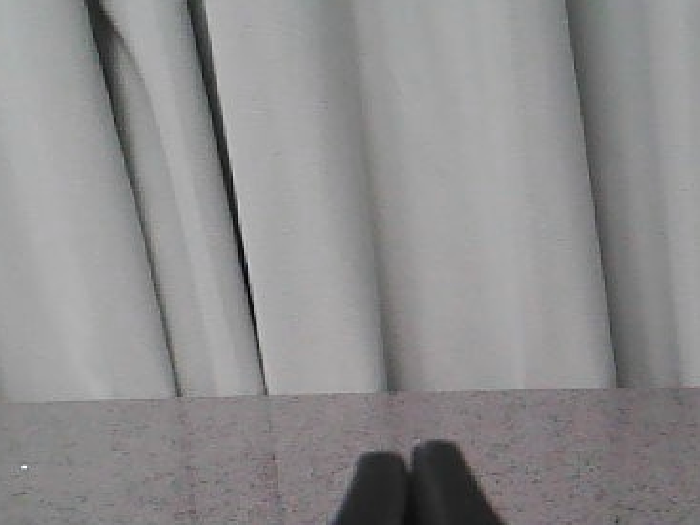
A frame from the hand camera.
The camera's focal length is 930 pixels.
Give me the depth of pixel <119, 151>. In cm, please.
about 72.4 cm
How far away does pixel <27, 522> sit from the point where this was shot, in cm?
about 56.4 cm
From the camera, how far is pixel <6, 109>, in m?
about 0.734 m
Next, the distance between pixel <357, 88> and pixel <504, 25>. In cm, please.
about 12.0 cm
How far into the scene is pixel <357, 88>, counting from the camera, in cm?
about 67.1 cm
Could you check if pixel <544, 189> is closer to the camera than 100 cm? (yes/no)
yes
